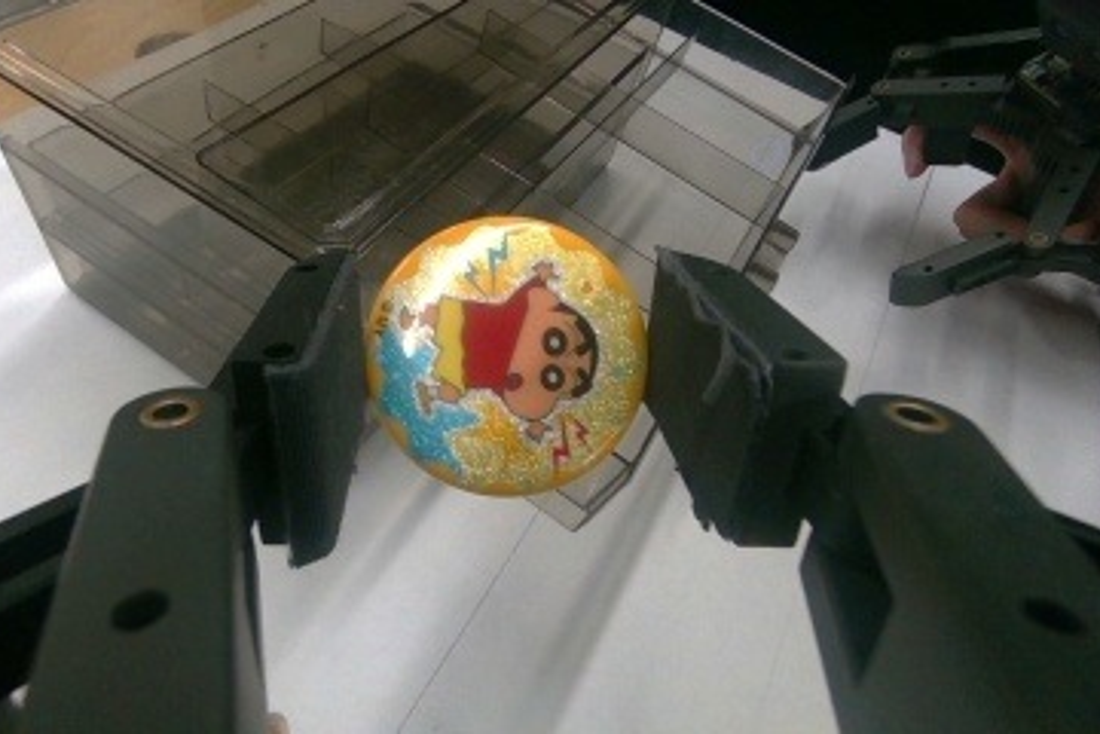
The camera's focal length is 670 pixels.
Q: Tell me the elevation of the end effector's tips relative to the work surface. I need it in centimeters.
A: To bring its tips level with the work surface, the hand must descend 13.3 centimeters.
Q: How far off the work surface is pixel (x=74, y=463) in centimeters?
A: Pixel (x=74, y=463) is 0.0 centimeters above the work surface.
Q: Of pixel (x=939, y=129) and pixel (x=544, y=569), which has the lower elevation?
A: The one that's lower is pixel (x=544, y=569).
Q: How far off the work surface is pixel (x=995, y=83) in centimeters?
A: Pixel (x=995, y=83) is 9.9 centimeters above the work surface.
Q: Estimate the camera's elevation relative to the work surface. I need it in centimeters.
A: The camera is 21.5 centimeters above the work surface.
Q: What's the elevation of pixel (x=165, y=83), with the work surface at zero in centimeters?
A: Measured up from the work surface, pixel (x=165, y=83) is at 6.6 centimeters.
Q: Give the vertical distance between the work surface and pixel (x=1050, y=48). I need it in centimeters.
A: Relative to the work surface, the height of pixel (x=1050, y=48) is 11.4 centimeters.
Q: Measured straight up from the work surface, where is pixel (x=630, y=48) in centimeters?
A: Pixel (x=630, y=48) is 7.4 centimeters above the work surface.
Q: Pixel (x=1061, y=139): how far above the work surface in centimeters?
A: Relative to the work surface, the height of pixel (x=1061, y=139) is 9.9 centimeters.
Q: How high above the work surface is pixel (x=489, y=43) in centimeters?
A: Measured up from the work surface, pixel (x=489, y=43) is at 5.0 centimeters.
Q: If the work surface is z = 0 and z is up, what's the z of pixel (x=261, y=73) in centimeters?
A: Measured up from the work surface, pixel (x=261, y=73) is at 5.0 centimeters.
